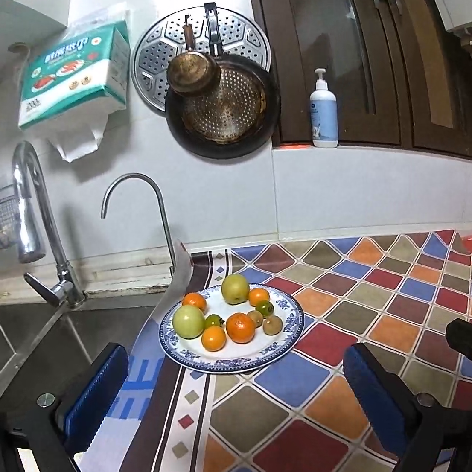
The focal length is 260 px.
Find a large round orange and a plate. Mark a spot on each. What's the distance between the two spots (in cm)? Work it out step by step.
Large round orange: at (239, 326), depth ≈ 34.9 cm
Plate: at (234, 358), depth ≈ 32.7 cm
Offset in the image plane ≈ 4.0 cm
Depth offset = 34.9 - 32.7 = 2.2 cm
Straight-line distance = √(offset in the image plane² + depth offset²) = √(4.0² + 2.2²) = 4.6 cm
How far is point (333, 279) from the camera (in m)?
0.495
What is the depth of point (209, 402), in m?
0.275
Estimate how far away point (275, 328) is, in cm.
36.3
